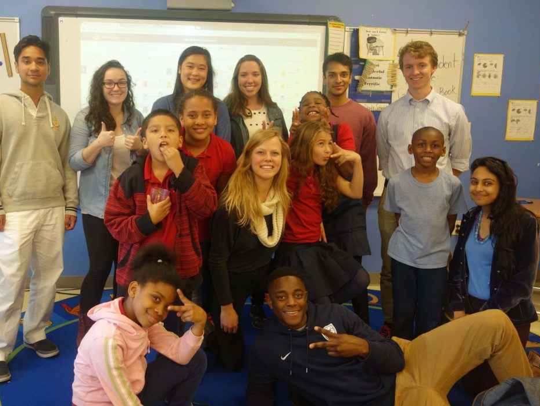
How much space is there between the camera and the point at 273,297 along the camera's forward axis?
1.87 meters

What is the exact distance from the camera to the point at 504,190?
2080 mm

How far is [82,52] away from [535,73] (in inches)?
137

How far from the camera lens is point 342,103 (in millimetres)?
2729

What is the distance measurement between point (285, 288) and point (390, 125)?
1320 millimetres

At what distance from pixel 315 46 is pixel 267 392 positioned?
8.38 ft

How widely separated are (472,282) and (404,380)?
2.13ft

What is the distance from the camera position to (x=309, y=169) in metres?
2.29

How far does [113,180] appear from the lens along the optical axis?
2.36 metres

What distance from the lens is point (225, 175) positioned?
2207mm

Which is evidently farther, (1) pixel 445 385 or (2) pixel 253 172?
(2) pixel 253 172

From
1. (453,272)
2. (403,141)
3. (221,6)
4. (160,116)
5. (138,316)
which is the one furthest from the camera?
(221,6)

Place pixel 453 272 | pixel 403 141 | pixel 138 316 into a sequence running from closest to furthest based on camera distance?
pixel 138 316
pixel 453 272
pixel 403 141

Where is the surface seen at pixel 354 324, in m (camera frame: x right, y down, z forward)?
(0.34, 0.49, 1.88)

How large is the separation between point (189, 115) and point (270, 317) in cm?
96

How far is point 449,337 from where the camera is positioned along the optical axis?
178cm

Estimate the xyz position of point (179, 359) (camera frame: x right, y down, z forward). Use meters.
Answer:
(-0.33, 0.57, 1.69)

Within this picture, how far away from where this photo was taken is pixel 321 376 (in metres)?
1.81

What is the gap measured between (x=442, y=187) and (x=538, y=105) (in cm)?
208

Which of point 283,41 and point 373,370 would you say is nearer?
point 373,370

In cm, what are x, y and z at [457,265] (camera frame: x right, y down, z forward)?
(90, 30, 224)

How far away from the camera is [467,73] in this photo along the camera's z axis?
3.63m

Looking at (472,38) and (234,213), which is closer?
(234,213)
